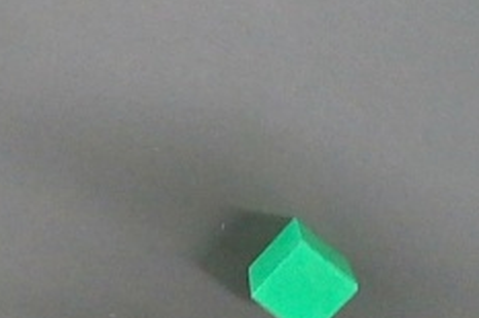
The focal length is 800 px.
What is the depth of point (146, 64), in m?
0.37
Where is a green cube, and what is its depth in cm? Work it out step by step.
Pixel: (301, 277)
Edges: (267, 249), (336, 311)
Size in the image = √((336 − 267)² + (311 − 249)²) = 93 px
Physical size ≈ 4.3 cm
Depth = focal length × physical size / size in the image = 800 × 4.3 / 93 = 37.0 cm
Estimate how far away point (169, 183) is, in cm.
38.3
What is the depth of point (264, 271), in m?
0.37
